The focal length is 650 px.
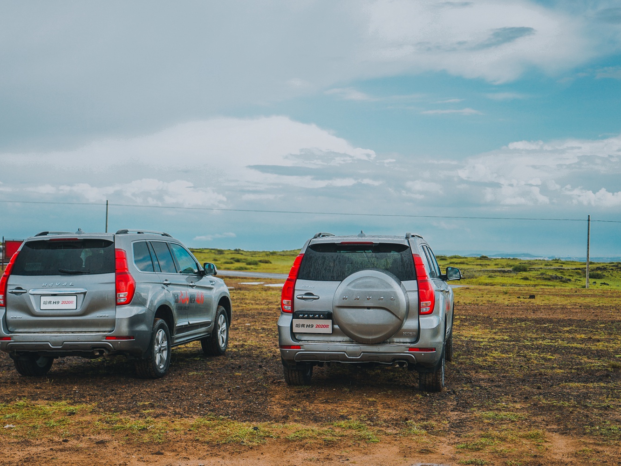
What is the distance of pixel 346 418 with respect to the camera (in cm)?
686

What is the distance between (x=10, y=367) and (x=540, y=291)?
29.9 meters

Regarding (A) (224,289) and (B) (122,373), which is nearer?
(B) (122,373)

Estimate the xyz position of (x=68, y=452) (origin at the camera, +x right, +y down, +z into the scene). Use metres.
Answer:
(-2.11, 1.92, 5.62)

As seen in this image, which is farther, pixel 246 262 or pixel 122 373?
pixel 246 262

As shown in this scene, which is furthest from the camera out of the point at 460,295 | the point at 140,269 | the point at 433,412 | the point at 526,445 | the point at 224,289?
the point at 460,295

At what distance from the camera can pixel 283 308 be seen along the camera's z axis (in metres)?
7.96

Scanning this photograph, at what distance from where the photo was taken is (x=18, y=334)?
27.1 feet

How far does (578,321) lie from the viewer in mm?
18394

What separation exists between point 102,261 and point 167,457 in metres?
3.64

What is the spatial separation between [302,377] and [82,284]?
306 cm

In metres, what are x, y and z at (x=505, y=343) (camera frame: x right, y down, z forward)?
(3.97, 2.26, 13.25)

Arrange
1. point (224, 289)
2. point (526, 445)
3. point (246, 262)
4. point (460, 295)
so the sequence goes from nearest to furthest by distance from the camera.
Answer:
point (526, 445) → point (224, 289) → point (460, 295) → point (246, 262)

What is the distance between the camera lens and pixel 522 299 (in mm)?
27616

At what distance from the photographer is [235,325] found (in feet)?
53.1

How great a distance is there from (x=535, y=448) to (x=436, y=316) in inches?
83.3

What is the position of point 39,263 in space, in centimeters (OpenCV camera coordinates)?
(-357, 40, 847)

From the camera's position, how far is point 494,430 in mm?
6445

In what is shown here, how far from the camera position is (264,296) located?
88.3ft

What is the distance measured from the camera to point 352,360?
7.60 metres

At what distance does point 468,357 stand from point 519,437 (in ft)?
16.7

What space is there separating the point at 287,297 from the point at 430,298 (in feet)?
5.58
